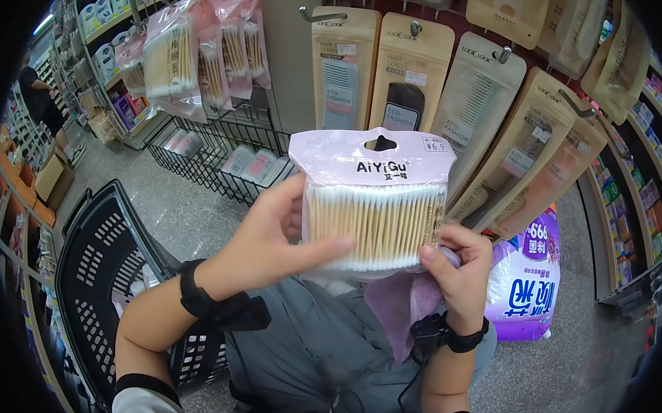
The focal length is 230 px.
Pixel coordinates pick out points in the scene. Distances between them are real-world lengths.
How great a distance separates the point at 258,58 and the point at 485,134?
0.292 meters

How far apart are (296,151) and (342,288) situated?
0.447 metres

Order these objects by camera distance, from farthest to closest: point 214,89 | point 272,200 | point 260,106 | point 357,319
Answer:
point 357,319 → point 260,106 → point 214,89 → point 272,200

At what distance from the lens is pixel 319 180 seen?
17.0 centimetres

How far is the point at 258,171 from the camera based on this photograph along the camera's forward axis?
42.3cm

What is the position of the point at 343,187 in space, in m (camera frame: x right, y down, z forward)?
(0.010, -0.014, 0.169)

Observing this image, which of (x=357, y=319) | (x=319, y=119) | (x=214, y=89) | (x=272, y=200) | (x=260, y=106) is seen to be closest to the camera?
(x=272, y=200)

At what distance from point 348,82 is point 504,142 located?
19.1 cm

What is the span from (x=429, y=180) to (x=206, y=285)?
0.676 ft

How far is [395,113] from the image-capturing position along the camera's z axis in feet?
0.739

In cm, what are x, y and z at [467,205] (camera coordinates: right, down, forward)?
(20.1, 0.0, 29.3)

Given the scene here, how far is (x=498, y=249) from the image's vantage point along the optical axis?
47.5 centimetres

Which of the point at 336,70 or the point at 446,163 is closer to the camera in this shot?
the point at 446,163

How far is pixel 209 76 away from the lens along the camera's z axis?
0.654ft

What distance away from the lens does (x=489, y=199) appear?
26.3 cm

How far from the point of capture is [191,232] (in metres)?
0.724

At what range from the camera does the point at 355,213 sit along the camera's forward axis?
0.570 feet

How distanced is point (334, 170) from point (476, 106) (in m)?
0.161

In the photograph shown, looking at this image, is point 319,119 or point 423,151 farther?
point 319,119

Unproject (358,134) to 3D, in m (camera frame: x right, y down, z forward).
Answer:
(0.022, -0.059, 0.179)

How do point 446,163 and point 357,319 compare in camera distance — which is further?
point 357,319

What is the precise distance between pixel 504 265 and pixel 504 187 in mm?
358

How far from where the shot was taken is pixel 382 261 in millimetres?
188
